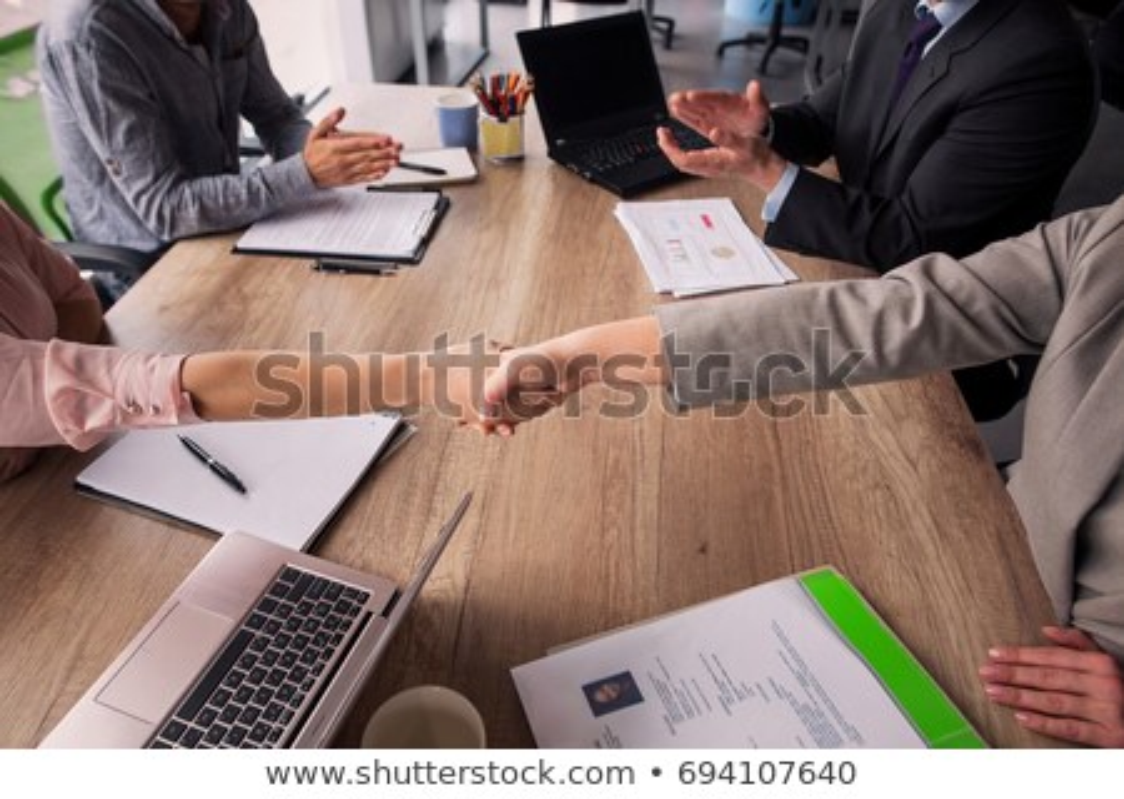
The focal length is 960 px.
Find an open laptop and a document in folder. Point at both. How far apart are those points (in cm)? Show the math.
Open laptop: at (251, 655), depth: about 61.3 cm
Document in folder: at (748, 677), depth: about 64.2 cm
Gap across the image: about 32.4 cm
Depth gap = 64.2 - 61.3 = 2.9 cm
Total distance = sqrt(gap across the image^2 + depth gap^2) = sqrt(32.4^2 + 2.9^2) = 32.5 cm
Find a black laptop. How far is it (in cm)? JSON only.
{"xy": [603, 101], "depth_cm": 130.1}
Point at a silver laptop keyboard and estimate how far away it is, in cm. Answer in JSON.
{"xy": [268, 667], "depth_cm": 60.9}
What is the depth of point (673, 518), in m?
0.759
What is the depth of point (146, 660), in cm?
60.8
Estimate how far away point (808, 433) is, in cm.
84.4
